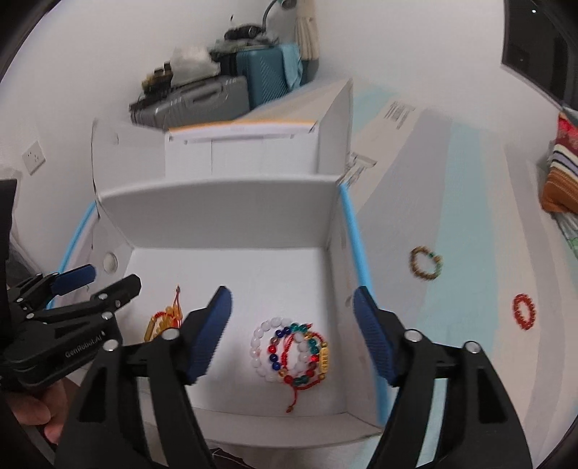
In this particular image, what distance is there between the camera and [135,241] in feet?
0.974

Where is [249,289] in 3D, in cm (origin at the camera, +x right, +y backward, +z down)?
(-5.9, -27.5, 7.0)

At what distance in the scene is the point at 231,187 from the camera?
0.765ft

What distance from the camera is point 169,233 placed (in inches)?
11.27

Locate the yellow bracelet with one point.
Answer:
(163, 323)

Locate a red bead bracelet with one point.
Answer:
[524, 310]

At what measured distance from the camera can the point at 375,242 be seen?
32.8 centimetres

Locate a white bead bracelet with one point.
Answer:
[258, 345]

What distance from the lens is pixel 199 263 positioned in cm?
29.9

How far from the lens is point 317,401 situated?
18.7 centimetres

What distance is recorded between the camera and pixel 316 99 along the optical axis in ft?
2.622

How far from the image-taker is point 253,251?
31.3cm

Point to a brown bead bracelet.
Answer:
(426, 262)

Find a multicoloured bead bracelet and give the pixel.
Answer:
[289, 352]

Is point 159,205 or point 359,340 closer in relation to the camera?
point 359,340

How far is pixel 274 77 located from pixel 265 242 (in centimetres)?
90.5

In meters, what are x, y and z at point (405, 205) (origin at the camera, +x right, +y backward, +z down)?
(0.215, -0.394, -0.058)

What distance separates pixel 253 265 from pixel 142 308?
0.177 m

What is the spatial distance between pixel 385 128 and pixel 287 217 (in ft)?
2.022

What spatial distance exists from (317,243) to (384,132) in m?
0.550

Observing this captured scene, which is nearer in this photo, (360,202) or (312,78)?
(360,202)

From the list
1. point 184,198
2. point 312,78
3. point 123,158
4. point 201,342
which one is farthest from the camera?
point 312,78
